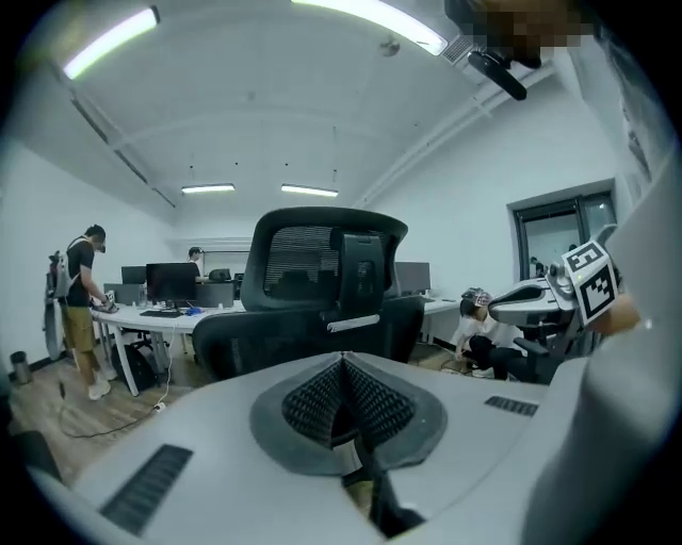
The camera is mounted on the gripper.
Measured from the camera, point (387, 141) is 234 cm away.
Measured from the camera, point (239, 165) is 282 cm away.
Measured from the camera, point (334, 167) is 325 cm away.
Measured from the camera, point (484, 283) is 153 cm away.
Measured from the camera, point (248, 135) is 208 cm away.
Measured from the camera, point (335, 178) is 366 cm away.
